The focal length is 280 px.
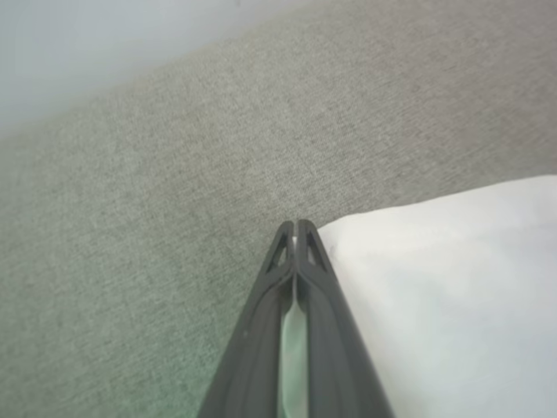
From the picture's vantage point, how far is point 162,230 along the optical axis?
0.391 feet

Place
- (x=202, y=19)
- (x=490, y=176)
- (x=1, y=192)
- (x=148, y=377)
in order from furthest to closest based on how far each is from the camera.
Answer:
(x=202, y=19) > (x=1, y=192) > (x=490, y=176) > (x=148, y=377)

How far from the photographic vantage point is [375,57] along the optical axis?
0.513 feet

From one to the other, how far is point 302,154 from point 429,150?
0.058m

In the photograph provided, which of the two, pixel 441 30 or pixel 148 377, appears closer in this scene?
pixel 148 377

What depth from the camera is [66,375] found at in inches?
3.86

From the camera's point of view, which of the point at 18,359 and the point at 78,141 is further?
the point at 78,141

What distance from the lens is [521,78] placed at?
0.143 meters

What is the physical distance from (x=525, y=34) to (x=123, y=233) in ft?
0.807

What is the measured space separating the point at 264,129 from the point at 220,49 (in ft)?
0.232

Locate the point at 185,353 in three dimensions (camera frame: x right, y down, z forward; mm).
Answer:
(-33, 51, 98)

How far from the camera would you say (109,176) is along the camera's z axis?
135 mm

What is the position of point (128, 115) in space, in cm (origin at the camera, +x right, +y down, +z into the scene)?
(-7.9, -4.9, 15.2)

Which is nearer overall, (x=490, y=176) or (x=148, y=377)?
(x=148, y=377)

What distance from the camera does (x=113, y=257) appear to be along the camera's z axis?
0.381 ft

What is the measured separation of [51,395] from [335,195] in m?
0.129

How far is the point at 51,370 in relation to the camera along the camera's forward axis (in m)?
0.099

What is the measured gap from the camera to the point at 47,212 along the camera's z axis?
13.0 cm

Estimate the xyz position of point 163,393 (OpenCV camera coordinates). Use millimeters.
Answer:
(-39, 63, 93)

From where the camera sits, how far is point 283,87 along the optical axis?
0.493 feet

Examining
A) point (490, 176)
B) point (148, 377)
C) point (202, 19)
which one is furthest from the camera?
point (202, 19)

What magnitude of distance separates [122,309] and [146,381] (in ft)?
0.091
